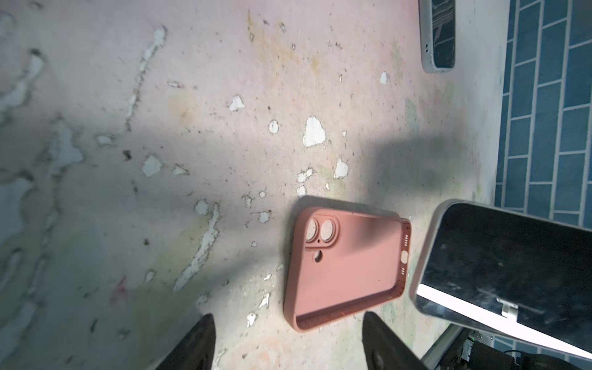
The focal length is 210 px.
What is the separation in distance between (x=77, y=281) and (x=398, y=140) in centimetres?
24.1

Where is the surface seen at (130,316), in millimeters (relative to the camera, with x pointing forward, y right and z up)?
(83, -63, -42)

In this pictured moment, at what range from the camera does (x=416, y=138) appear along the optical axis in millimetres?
227

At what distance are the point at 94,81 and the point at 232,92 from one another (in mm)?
51

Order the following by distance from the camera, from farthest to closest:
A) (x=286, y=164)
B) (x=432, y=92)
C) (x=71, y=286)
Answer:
(x=432, y=92)
(x=286, y=164)
(x=71, y=286)

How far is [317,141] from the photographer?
0.454 feet

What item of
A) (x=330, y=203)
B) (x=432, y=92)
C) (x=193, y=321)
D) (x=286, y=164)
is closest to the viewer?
(x=193, y=321)

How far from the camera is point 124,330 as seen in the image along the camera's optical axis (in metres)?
0.082

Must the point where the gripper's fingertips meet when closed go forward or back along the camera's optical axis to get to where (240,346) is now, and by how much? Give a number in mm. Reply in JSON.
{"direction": "forward", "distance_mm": 18}

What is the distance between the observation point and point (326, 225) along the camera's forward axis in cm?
14.9

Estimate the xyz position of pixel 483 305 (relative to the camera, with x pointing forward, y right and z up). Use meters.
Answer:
(0.111, 0.105, -0.051)

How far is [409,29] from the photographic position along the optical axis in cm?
20.3

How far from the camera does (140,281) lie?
0.275 feet

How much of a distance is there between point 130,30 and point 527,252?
0.662 feet

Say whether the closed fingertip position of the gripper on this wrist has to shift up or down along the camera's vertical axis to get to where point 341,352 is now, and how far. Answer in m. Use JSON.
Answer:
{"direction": "down", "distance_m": 0.063}

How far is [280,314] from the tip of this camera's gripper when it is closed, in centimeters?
3.7

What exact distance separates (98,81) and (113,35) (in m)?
0.017

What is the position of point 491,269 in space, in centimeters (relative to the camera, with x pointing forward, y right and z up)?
(11.0, 10.8, -3.3)

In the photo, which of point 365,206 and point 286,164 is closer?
point 286,164

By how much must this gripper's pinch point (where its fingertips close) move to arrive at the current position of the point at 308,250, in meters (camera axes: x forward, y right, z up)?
(0.042, 0.014, 0.021)

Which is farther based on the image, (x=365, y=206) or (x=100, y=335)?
(x=365, y=206)

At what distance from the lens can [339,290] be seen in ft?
0.527

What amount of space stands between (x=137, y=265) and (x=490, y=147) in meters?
0.630

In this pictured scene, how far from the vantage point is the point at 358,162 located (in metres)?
0.166

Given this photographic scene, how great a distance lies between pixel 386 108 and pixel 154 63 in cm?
17.8

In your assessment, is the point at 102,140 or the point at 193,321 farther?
the point at 193,321

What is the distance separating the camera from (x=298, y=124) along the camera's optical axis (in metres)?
0.128
